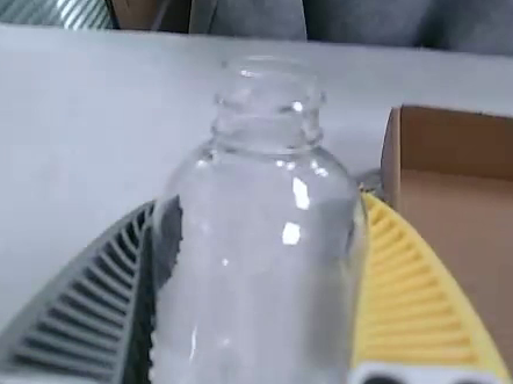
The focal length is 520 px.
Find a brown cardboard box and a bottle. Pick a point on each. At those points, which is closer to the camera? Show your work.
Brown cardboard box: pixel (505, 195), depth: about 34.4 cm
Bottle: pixel (257, 237), depth: about 10.1 cm
Compare the depths: 10.1 < 34.4
Closer to the camera: bottle
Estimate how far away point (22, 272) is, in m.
0.323
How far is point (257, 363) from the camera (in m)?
0.100
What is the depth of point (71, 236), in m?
0.338
